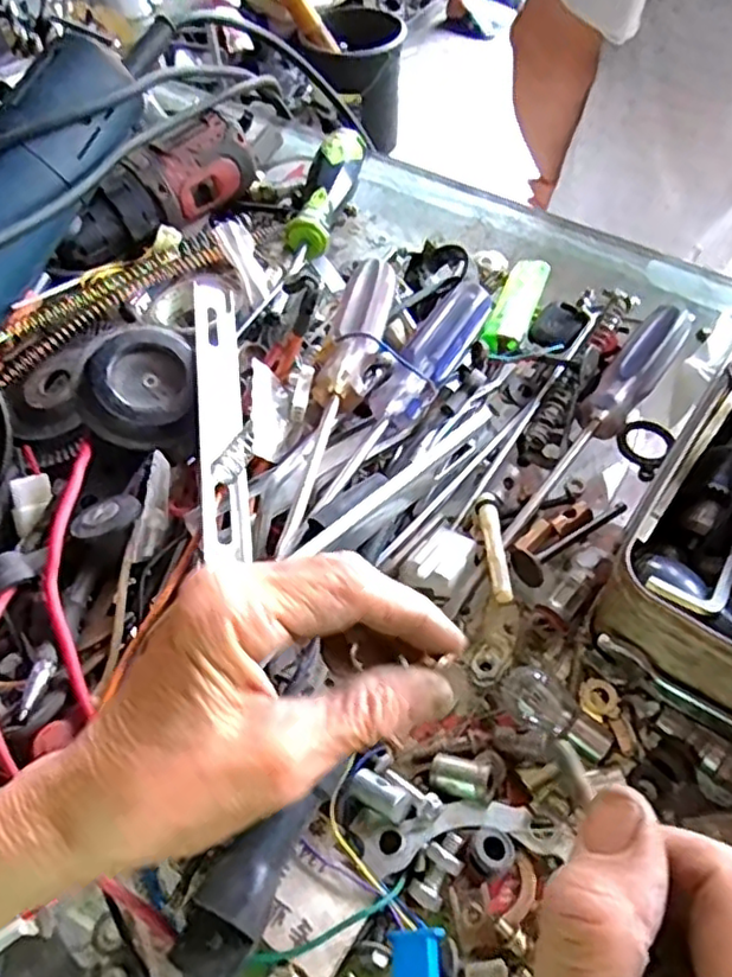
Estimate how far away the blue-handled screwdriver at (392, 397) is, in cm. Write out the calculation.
Opposite edges: (483, 287), (312, 512)
Actual size parallel to the image plane ≈ 13.8 cm
Size in the image = √((483 − 312)² + (512 − 287)²) = 283 px
Focal length ≈ 720 px
Distance = focal length × actual size ÷ size in the image = 720 × 13.8 ÷ 283 = 35.1 cm
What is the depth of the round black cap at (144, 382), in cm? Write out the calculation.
Opposite edges: (135, 324), (135, 450)
Actual size parallel to the image plane ≈ 6.0 cm
Size in the image = 450 − 324 = 126 px
Distance = focal length × actual size ÷ size in the image = 720 × 6.0 ÷ 126 = 34.3 cm
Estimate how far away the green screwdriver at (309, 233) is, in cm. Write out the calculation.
Opposite edges: (336, 130), (246, 331)
Actual size parallel to the image plane ≈ 14.0 cm
Size in the image = √((336 − 246)² + (331 − 130)²) = 220 px
Distance = focal length × actual size ÷ size in the image = 720 × 14.0 ÷ 220 = 45.8 cm
